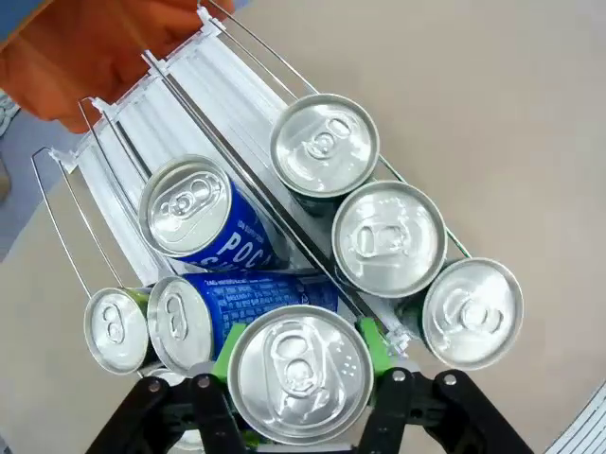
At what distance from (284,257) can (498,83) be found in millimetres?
283

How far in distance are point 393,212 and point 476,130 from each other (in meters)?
0.210

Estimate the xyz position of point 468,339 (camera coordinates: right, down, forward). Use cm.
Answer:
(7.4, 5.0, 13.7)

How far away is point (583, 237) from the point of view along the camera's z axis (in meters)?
0.266

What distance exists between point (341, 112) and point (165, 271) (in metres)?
0.224

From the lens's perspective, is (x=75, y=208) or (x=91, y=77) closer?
(x=75, y=208)

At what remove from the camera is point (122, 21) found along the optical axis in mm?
318

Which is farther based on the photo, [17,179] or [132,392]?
[17,179]

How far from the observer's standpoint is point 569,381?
0.249 metres

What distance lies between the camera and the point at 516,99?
291 millimetres

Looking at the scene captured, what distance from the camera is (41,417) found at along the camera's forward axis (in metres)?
0.298

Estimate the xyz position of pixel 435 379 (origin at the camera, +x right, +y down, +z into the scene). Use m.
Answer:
(0.043, 0.050, 0.099)

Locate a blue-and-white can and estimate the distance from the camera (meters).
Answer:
(248, 295), 0.167 meters

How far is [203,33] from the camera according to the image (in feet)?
1.066

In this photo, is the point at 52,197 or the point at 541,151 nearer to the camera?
the point at 541,151

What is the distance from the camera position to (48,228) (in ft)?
1.066

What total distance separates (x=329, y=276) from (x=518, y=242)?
0.596ft

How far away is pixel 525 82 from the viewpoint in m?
0.292
